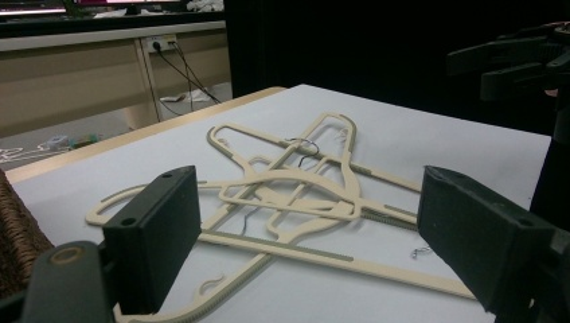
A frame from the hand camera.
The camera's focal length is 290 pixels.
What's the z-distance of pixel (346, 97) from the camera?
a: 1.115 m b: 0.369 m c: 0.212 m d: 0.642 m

d

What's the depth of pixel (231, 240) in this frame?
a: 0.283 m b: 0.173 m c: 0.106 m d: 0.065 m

a

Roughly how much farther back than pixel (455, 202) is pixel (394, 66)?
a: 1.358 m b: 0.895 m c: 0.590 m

b

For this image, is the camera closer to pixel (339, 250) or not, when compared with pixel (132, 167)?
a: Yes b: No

a

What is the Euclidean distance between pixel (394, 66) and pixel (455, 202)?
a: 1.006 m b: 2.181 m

a

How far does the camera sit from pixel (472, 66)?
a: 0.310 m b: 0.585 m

a

